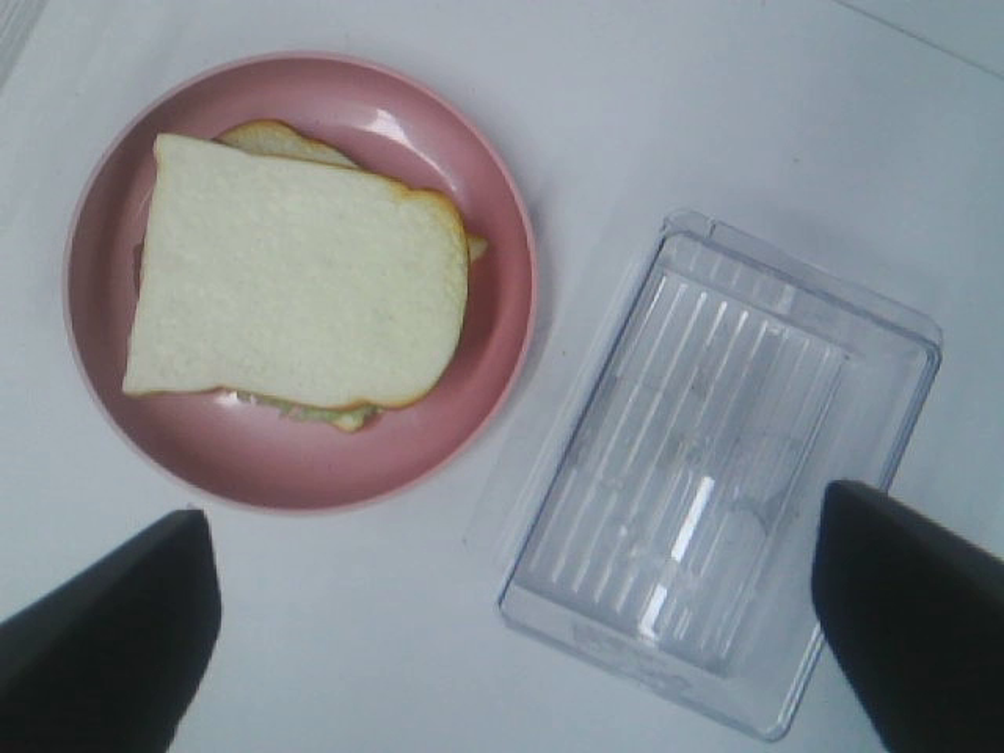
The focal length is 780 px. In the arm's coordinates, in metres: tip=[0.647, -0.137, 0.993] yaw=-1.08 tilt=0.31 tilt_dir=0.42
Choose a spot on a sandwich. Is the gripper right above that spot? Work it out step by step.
Sandwich: at (297, 283)
Spot straight below the gripper: (477, 386)
Offset right in the picture ≈ -0.076 m
Offset up in the picture ≈ 0.046 m
Picture right, in the arm's axes = (cos(yaw), sin(yaw)) = (cos(-1.08), sin(-1.08)) = (0.471, -0.882)
Picture up, in the arm's axes = (-sin(yaw), cos(yaw)) = (0.882, 0.471)
Move = offset right · picture right + offset up · picture up = -0.076 · (0.471, -0.882) + 0.046 · (0.882, 0.471) = (0.005, 0.089) m
New position = tip + move = (0.647, -0.137) + (0.005, 0.089) = (0.652, -0.048) m
Distance to move = √(0.005² + 0.089²) = 0.089 m
Lined up (within 0.02 m)? 0.089 ≥ 0.02, so no
